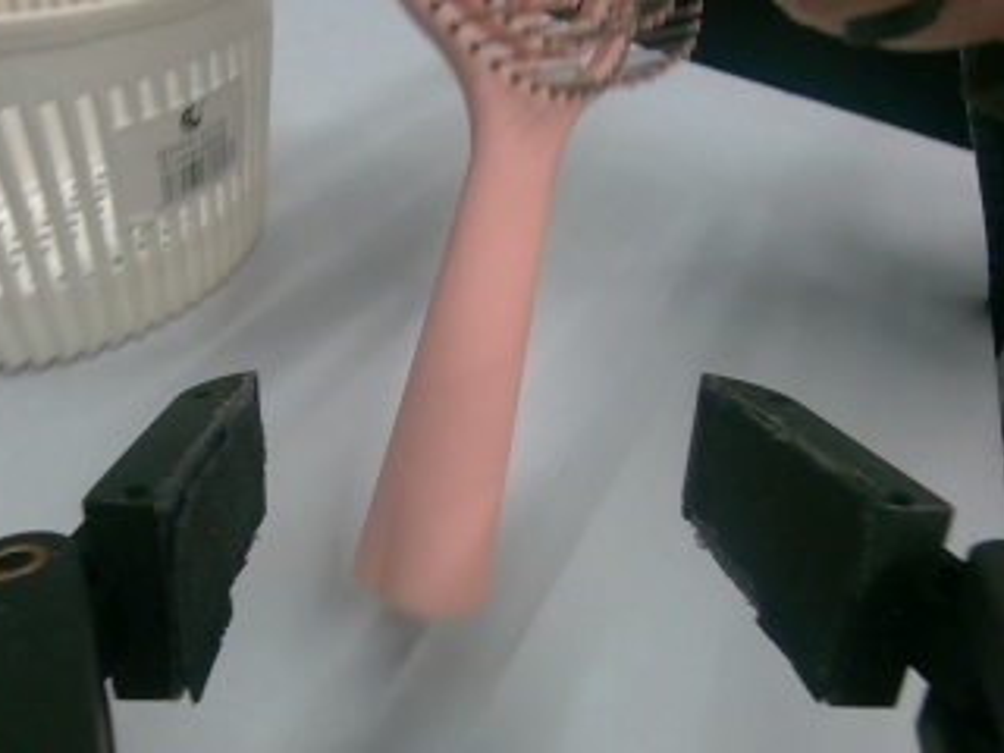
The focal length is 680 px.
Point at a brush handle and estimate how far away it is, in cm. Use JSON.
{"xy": [434, 522], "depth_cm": 14.0}
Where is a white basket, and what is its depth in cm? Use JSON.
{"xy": [7, 145], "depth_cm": 15.7}
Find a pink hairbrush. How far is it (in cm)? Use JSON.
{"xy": [541, 54], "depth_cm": 13.7}
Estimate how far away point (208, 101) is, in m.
0.190
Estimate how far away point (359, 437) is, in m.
0.210
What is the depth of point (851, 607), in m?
0.071
